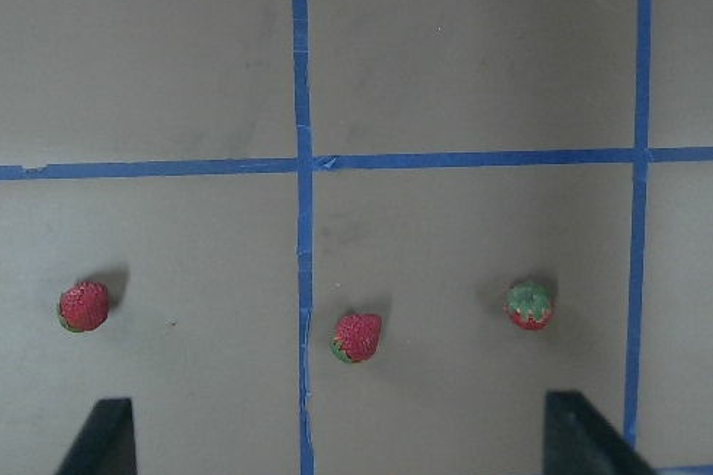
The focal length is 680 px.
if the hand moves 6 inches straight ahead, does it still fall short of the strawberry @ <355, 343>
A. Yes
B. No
A
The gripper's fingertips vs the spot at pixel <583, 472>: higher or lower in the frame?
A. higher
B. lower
A
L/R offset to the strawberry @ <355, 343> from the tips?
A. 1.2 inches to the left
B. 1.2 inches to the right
B
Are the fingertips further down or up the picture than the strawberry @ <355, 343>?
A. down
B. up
A
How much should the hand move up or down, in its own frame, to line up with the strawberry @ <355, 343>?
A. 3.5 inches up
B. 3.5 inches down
B
